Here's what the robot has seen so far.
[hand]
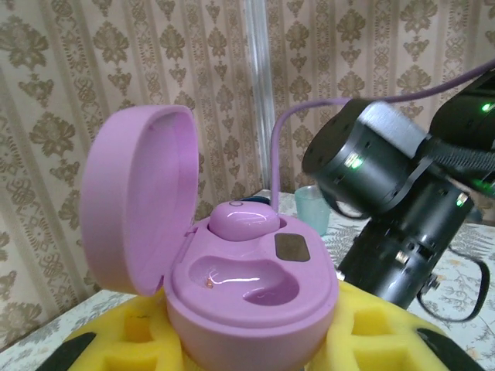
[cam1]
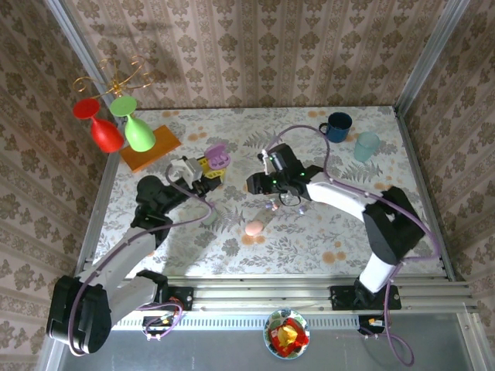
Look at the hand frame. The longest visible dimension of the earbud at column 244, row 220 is 2.1 cm.
